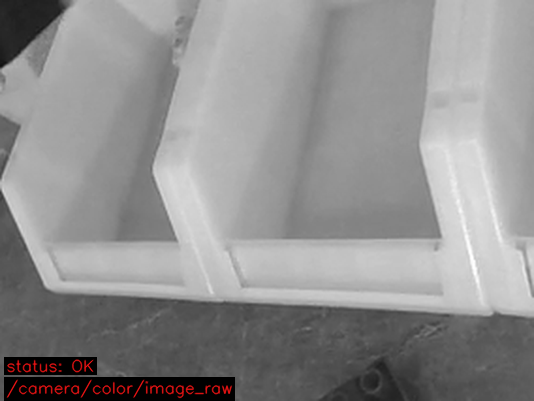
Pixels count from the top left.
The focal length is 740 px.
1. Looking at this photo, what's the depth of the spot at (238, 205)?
Approximately 32.2cm.
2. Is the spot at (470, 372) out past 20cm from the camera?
Yes.
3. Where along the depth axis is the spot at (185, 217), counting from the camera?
Approximately 31.2cm.
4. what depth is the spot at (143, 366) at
Approximately 37.7cm.
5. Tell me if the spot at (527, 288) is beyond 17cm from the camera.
Yes.
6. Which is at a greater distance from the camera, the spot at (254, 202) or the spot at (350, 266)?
The spot at (254, 202).
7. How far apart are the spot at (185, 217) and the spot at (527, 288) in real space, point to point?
Approximately 13.9cm.
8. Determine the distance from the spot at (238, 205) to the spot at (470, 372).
Approximately 11.5cm.
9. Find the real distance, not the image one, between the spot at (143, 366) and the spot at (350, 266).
Approximately 14.5cm.
